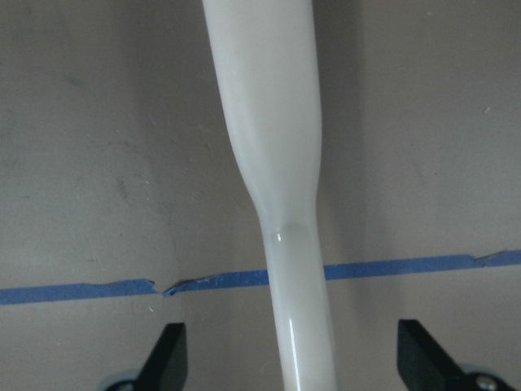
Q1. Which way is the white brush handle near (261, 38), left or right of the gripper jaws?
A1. Left, no doubt.

